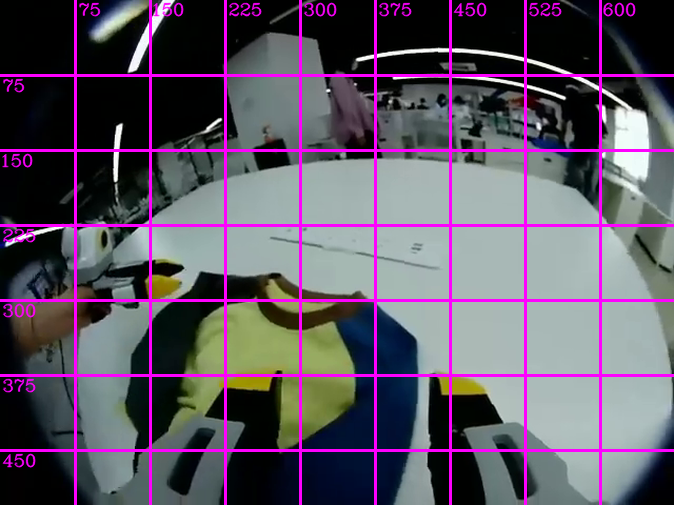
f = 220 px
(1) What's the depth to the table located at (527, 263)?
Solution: 22.7 cm.
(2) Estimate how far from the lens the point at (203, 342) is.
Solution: 20.6 cm.
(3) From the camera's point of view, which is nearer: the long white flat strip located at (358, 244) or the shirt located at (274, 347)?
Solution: The shirt.
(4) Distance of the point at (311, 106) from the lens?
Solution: 234.8 cm.
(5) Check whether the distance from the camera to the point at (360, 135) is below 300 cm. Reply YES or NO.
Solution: YES.
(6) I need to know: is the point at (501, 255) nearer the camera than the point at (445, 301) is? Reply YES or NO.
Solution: NO.
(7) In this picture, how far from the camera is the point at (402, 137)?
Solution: 180.1 cm.
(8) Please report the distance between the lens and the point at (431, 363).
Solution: 16.3 cm.
